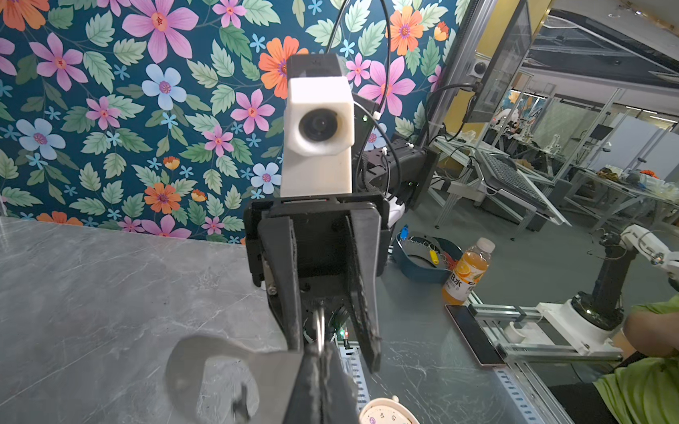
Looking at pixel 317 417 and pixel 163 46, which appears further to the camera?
pixel 163 46

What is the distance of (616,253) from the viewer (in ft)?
2.474

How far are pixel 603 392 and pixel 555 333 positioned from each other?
15.6cm

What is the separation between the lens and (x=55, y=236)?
565mm

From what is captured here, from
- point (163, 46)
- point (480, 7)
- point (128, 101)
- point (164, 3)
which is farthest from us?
point (480, 7)

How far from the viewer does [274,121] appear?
649 mm

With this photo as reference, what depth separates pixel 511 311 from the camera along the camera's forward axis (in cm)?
83.9

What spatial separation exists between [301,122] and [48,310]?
2.018ft

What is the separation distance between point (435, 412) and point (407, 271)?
0.363 m

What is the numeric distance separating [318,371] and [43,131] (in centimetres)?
83.4

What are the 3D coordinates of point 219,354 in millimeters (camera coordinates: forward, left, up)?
(470, 215, -238)

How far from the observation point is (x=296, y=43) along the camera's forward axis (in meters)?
0.573

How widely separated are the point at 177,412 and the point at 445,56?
0.851m

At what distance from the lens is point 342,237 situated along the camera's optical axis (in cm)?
17.8

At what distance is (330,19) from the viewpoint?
1.852ft

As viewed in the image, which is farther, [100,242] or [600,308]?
[600,308]

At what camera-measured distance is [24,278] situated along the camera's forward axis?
1.545 ft

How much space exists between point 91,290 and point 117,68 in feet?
1.401

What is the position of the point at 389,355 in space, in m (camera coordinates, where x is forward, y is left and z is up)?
(0.600, -0.105, -0.292)

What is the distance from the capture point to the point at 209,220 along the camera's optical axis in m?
0.748

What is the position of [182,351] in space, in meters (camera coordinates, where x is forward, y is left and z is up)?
(0.463, 0.278, -0.231)

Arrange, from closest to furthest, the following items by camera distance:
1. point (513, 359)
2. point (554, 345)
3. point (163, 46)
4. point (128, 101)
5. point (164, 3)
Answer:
point (164, 3) → point (163, 46) → point (128, 101) → point (513, 359) → point (554, 345)
